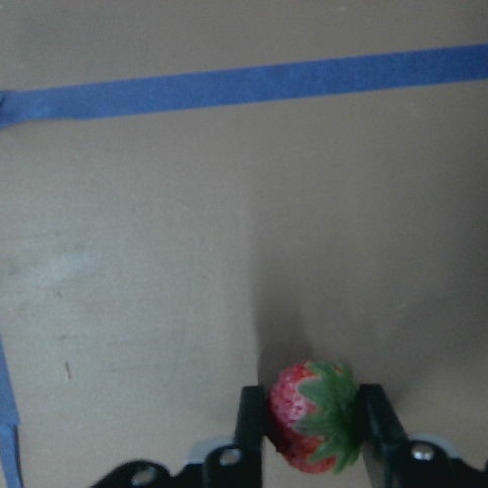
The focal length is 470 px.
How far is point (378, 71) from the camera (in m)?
0.14
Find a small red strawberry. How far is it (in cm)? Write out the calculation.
Pixel: (311, 426)
Opposite edges: (270, 418), (354, 415)
Apparent size = √((354 − 270)² + (418 − 415)²) = 84 px
True size ≈ 2.6 cm
Distance = focal length × true size ÷ apparent size = 470 × 2.6 ÷ 84 = 14.5 cm
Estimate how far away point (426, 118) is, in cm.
14.2
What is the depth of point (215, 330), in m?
0.16
